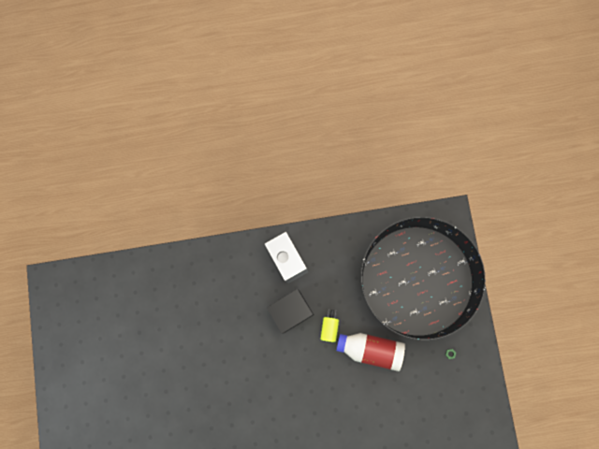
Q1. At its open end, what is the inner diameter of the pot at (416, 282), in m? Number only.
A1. 0.205

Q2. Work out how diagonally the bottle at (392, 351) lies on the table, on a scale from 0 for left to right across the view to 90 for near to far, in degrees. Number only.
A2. 13

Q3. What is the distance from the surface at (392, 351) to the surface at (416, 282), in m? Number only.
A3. 0.138

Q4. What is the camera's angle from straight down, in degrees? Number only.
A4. 10

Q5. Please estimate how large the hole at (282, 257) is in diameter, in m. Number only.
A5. 0.021

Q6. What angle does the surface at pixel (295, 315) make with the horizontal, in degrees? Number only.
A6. 0

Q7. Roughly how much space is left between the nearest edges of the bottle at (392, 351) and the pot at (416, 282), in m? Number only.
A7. 0.014

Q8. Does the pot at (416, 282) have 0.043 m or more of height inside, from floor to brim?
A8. yes

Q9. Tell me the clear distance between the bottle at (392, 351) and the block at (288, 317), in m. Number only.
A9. 0.058

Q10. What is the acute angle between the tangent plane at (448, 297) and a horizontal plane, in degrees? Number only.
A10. 0

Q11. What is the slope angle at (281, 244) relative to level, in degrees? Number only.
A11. 0

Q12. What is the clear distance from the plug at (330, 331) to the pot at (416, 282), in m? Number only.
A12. 0.055

